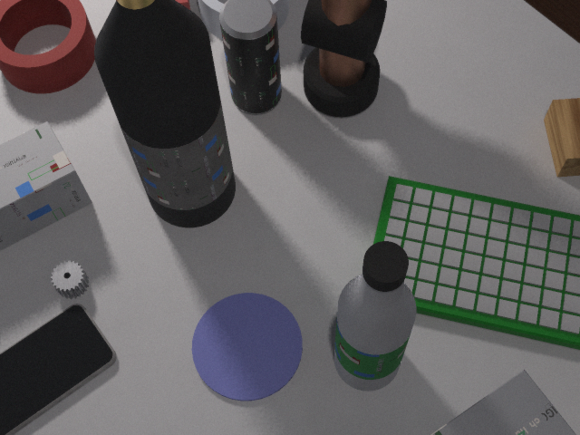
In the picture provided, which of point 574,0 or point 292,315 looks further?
point 574,0

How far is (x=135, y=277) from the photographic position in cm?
82.0

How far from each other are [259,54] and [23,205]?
260 millimetres

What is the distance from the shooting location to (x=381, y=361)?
0.680 m

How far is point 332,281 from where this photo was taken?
813 mm

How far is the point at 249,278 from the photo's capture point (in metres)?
0.816

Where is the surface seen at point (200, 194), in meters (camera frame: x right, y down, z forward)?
(-0.082, -0.021, 0.784)

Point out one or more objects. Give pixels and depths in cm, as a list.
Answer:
- gear (70, 279): 79.6 cm
- can (252, 53): 79.7 cm

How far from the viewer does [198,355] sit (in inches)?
30.75

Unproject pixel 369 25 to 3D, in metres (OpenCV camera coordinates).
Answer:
(0.072, -0.173, 0.774)

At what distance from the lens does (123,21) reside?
599 millimetres

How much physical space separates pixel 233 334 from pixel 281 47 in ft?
1.075

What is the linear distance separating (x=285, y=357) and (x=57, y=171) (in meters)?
0.271

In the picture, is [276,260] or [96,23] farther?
[96,23]

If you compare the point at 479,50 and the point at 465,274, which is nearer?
the point at 465,274

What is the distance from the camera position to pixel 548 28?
932 mm

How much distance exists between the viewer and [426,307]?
2.574 ft

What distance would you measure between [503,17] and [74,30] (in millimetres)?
460
